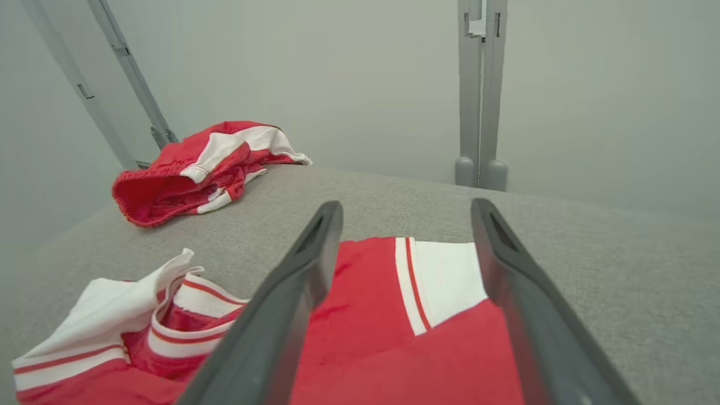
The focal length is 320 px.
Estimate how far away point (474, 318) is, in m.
0.198
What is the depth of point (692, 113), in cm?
45.8
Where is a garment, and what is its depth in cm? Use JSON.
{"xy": [193, 179], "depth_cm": 34.6}
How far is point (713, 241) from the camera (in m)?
0.259
